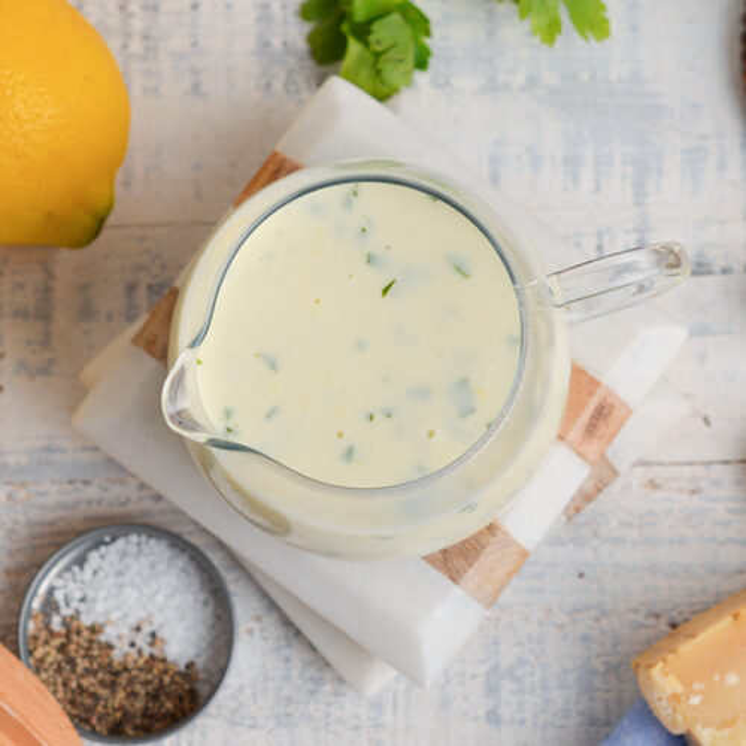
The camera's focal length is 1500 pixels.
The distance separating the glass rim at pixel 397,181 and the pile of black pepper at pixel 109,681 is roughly 16.0 centimeters.
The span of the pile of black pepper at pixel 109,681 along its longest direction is 4.5 centimeters.
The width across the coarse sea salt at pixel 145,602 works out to 4.5 centimeters.
